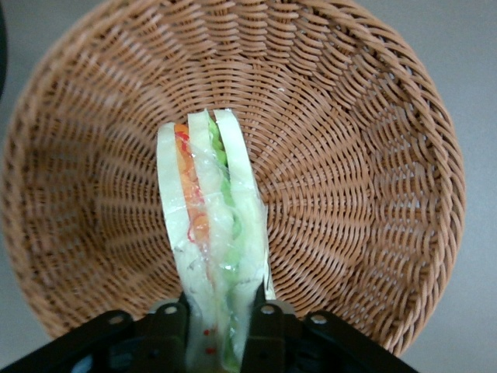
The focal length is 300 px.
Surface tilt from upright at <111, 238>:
84 degrees
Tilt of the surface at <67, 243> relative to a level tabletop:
61 degrees
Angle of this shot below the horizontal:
83 degrees
